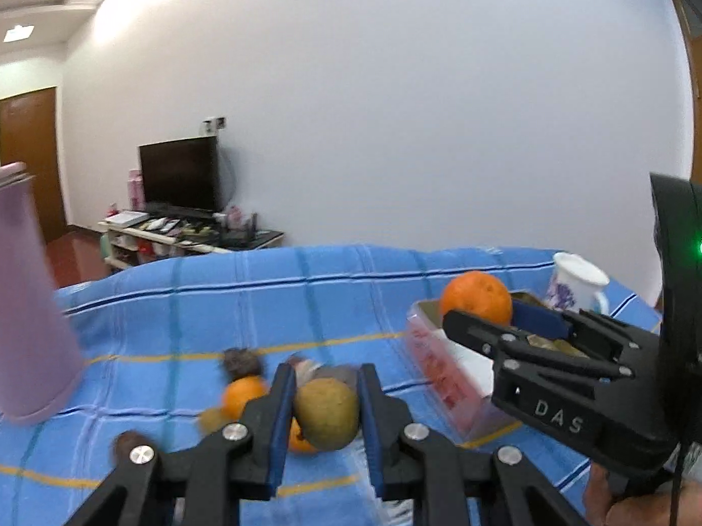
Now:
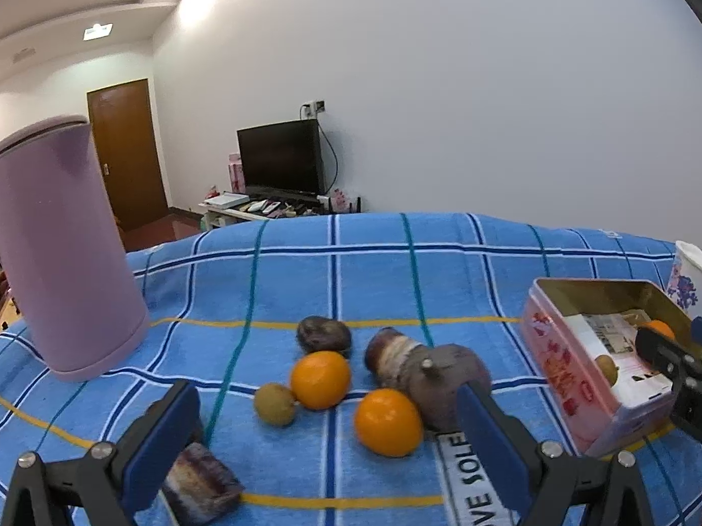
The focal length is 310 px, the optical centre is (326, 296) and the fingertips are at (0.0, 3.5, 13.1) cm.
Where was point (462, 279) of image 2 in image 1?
[353, 304]
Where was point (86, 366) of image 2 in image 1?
[41, 408]
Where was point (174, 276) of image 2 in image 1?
[104, 315]
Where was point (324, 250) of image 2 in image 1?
[236, 286]
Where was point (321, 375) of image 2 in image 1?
[248, 396]
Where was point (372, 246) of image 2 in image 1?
[277, 281]
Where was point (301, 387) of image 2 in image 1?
[235, 409]
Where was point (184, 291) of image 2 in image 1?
[115, 329]
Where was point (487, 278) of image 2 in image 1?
[374, 302]
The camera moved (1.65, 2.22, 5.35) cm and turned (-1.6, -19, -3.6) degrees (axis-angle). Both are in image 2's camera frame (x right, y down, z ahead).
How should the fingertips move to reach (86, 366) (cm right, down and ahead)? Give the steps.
In image 1: (41, 408)
Lens distortion: too large to triangulate
Depth by eye ≈ 21.8 cm
Right of the camera ≈ -22.2 cm
Down from the camera ≈ 6.5 cm
From the fingertips = (right, down, depth) − fingertips = (-22.2, 6.5, 21.8) − (0.0, 3.5, 13.1) = (-22.2, 3.0, 8.7) cm
Would the fingertips close on that exact spot? no
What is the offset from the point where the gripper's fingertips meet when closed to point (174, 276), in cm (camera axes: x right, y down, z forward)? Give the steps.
In image 1: (104, 315)
Lens distortion: too large to triangulate
Depth by eye ≈ 32.6 cm
Right of the camera ≈ -17.4 cm
Down from the camera ≈ -2.2 cm
From the fingertips = (right, down, depth) − fingertips = (-17.4, -2.2, 32.6) − (0.0, 3.5, 13.1) = (-17.4, -5.7, 19.5) cm
Would the fingertips close on that exact spot? no
